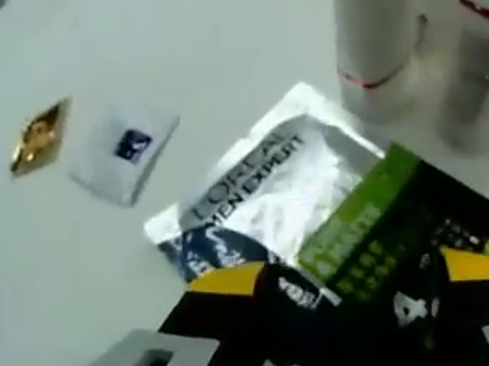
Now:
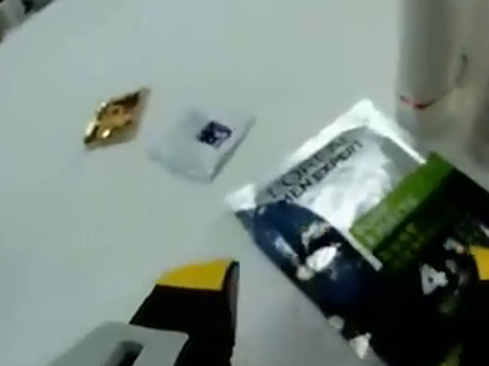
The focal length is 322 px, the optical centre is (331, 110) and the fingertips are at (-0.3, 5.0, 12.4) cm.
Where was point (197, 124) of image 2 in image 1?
[116, 135]
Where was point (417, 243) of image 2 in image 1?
[384, 266]
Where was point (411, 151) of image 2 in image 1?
[365, 142]
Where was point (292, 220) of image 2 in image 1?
[223, 249]
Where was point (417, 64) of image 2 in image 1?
[362, 30]
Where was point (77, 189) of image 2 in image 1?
[9, 224]
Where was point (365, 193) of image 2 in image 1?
[311, 205]
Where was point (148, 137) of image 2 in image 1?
[69, 156]
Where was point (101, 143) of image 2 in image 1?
[27, 169]
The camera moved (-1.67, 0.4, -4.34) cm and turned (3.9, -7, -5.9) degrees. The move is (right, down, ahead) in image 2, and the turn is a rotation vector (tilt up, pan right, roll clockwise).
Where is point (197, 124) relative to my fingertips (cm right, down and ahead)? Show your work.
In image 1: (116, 135)
Lens distortion: too large to triangulate
Depth: about 23.3 cm
Right of the camera: about -10.3 cm
Down from the camera: about 1.1 cm
From the fingertips = (right, down, depth) - fingertips = (-10.3, 1.1, 23.3) - (-0.3, 5.0, 12.4) = (-10.0, -3.9, 10.9) cm
Would the fingertips close on that exact spot? no
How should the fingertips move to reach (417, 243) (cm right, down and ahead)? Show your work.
In image 1: (384, 266)
Lens distortion: large, but it mostly cancels out here
Without the rotation = (384, 266) rotated by (-3.9, 7, 5.9) degrees = (409, 306)
Shift in y = 306 - 243 = 63 px
Pixels from centre = 306 - 110 = 196 px
Depth = (focal length * move down - pixels from centre * move ahead) / shift = (322 * 0.4 - 196 * (-4.34)) / 63 = (128.8 - (-850.64)) / 63 = 979.44 / 63 = 15.5 cm
Right of the camera: about 4.5 cm
Down from the camera: about 7.1 cm
From the fingertips = (right, down, depth) - fingertips = (4.5, 7.1, 15.5) - (-0.3, 5.0, 12.4) = (4.8, 2.1, 3.1) cm
Would the fingertips close on that exact spot? no
